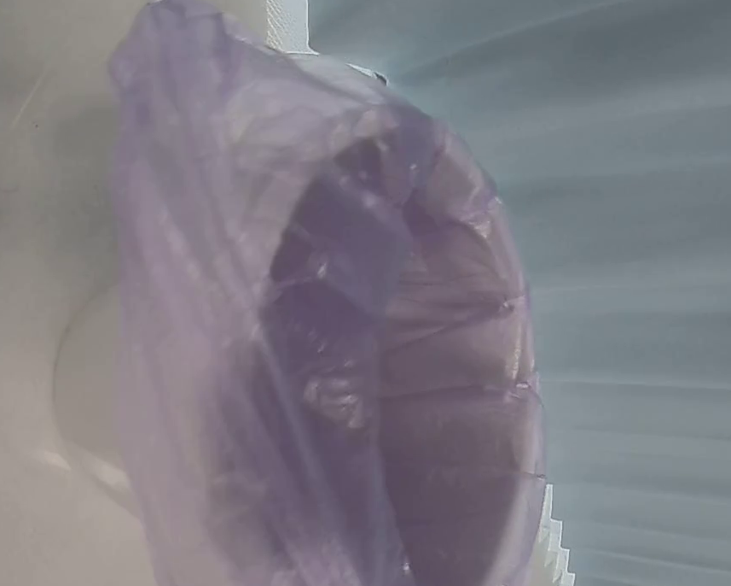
**Question:** Depth estimate for the point at (630, 583), please. I need it in mm. No need to be exact.
**Answer:** 1078 mm

**Question:** depth of the point at (635, 344) relative to the point at (668, 249), how much more
I need it in mm. No need to be exact.
**Answer:** 137 mm

**Question:** Guess how far the point at (431, 376) is from the lens. I need it in mm. No need to be exact.
**Answer:** 242 mm

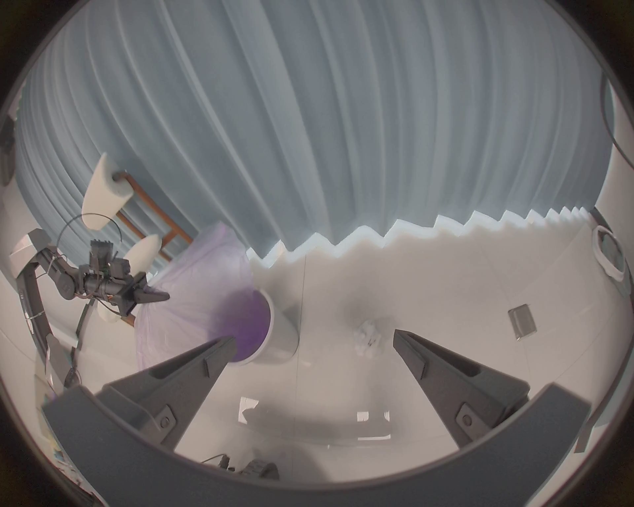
**Question:** Depth estimate for the point at (286, 370), please. I need it in mm. No need to be exact.
**Answer:** 506 mm

**Question:** depth of the point at (342, 333) relative to the point at (357, 406), how much more
I need it in mm. No need to be exact.
**Answer:** 159 mm

**Question:** Guess how far the point at (211, 148) is from the lens. I need it in mm. No need to be exact.
**Answer:** 460 mm

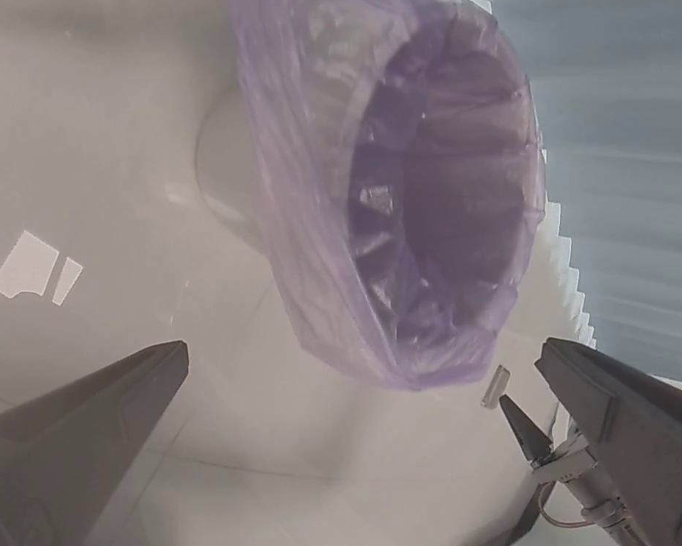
**Question:** Depth estimate for the point at (460, 81), please. I need it in mm. No need to be exact.
**Answer:** 252 mm

**Question:** Guess how far the point at (100, 291) is from the lens. I need it in mm. No need to be exact.
**Answer:** 330 mm

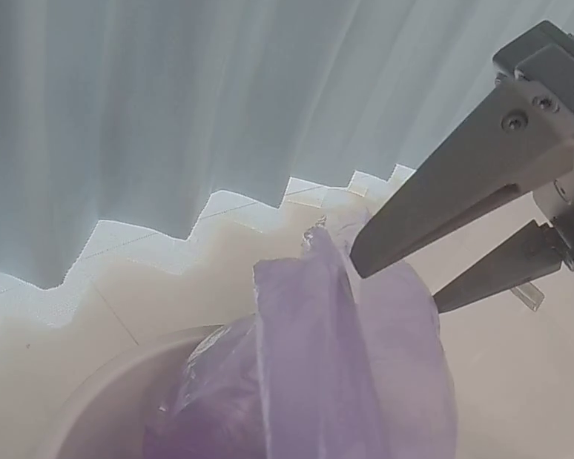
**Question:** Depth estimate for the point at (32, 385), please. I need it in mm. No need to be exact.
**Answer:** 409 mm

**Question:** Guess how far the point at (122, 214) is from the lens. I need it in mm. No need to be exact.
**Answer:** 571 mm

